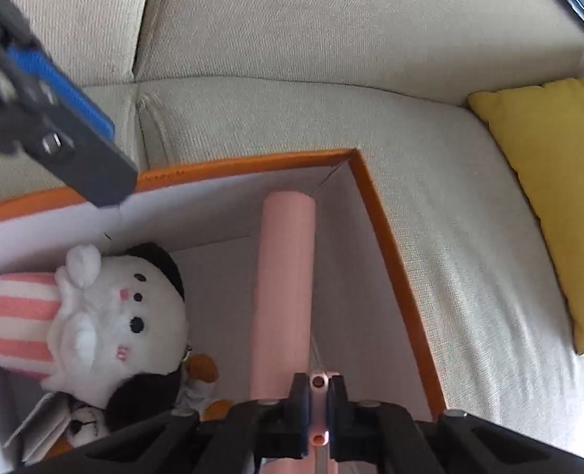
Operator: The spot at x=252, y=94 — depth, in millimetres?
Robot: Maybe 420 millimeters.
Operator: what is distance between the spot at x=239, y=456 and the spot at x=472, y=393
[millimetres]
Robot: Roughly 338 millimeters in a straight line.
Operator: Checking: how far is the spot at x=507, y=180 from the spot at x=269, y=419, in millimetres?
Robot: My estimate is 546 millimeters.
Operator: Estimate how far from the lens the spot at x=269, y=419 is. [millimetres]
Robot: Maybe 90 millimeters.
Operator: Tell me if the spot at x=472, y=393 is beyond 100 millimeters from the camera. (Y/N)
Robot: Y
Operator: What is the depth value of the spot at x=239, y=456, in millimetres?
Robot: 65 millimeters or so.
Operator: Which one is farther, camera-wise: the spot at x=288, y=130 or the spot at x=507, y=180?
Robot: The spot at x=507, y=180 is farther.
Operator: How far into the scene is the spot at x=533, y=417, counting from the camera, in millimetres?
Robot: That's 358 millimeters.
